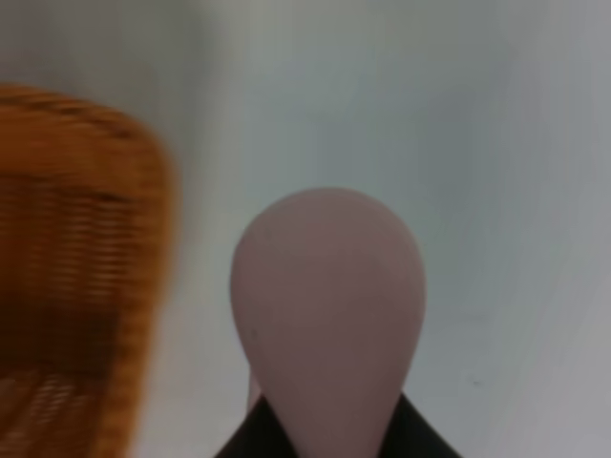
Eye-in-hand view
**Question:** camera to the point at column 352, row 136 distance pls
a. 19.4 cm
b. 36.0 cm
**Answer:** b

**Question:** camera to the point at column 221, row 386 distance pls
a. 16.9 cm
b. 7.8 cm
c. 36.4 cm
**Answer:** c

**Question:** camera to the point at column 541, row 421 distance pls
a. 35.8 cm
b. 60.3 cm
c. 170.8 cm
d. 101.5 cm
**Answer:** a

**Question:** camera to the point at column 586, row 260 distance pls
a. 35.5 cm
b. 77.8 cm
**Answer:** a

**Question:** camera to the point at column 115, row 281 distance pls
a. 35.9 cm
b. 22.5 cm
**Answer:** a

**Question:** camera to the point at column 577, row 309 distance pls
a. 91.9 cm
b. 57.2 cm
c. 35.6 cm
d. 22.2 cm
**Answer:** c

